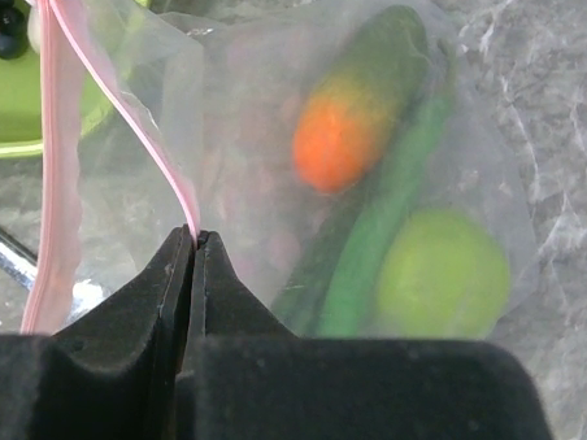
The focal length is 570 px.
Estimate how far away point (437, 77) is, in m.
0.38
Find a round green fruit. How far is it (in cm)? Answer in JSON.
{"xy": [446, 282], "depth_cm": 35.8}
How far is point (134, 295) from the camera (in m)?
0.10
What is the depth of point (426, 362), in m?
0.03
